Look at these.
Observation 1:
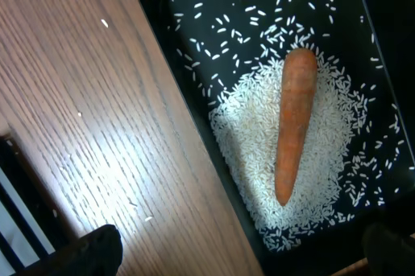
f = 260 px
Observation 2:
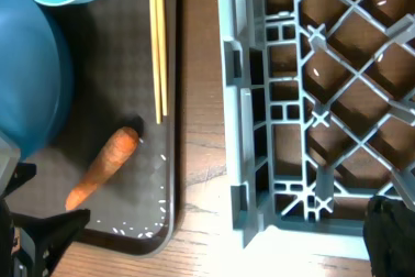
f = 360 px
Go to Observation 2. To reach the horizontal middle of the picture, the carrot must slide right.
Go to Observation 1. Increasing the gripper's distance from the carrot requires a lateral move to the left.
